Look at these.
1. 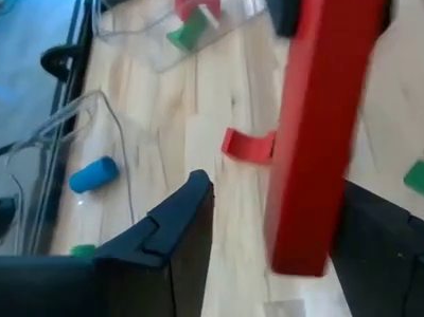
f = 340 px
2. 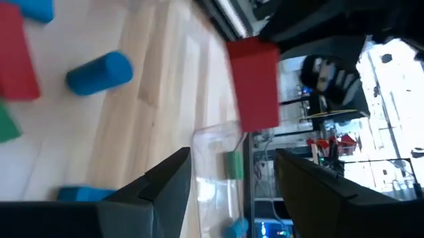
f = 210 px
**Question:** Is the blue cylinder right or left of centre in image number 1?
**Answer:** Left

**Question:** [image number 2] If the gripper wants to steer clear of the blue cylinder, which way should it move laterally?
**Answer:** Right

